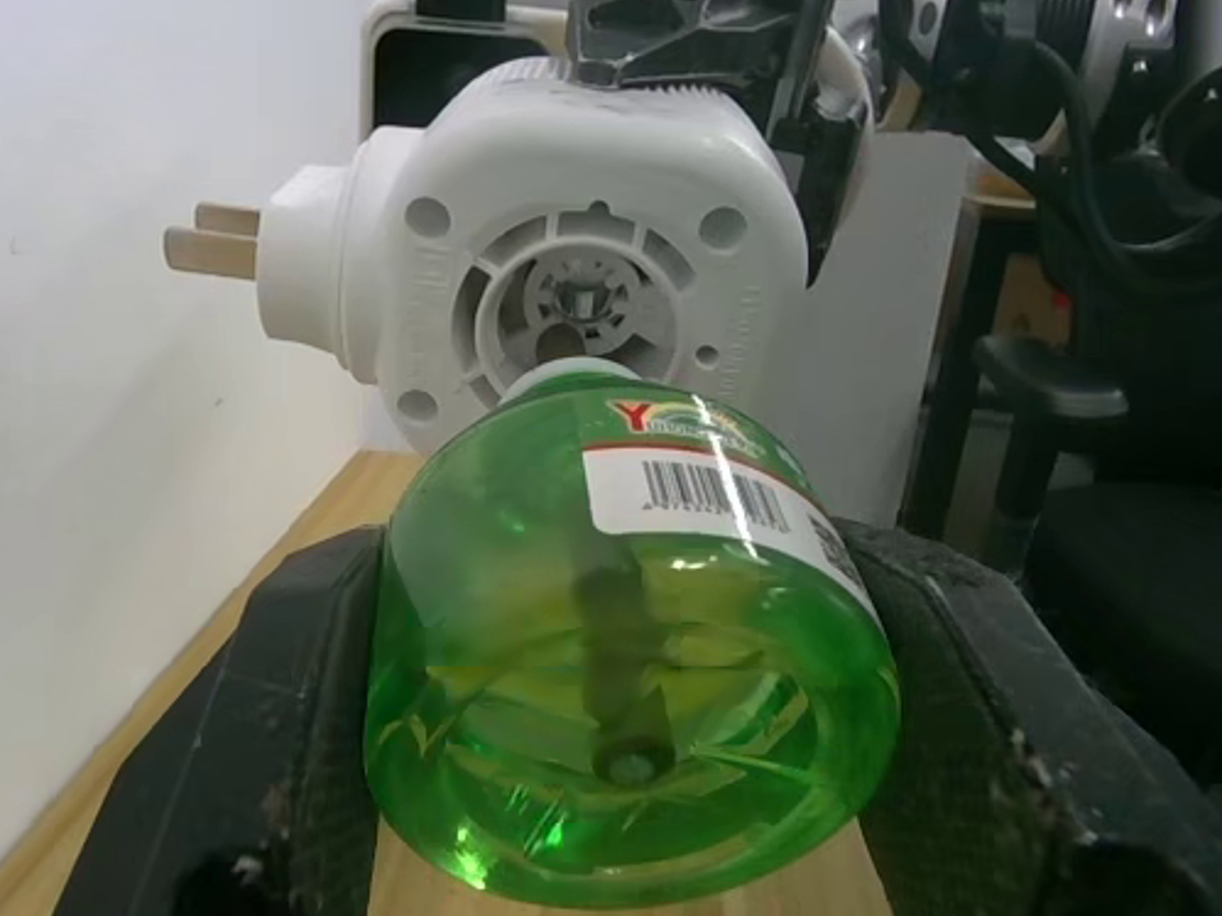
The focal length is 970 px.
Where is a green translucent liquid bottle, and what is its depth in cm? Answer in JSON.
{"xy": [635, 701], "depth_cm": 7.4}
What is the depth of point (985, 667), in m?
0.066
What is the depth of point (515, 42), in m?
0.206
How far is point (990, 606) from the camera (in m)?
0.072
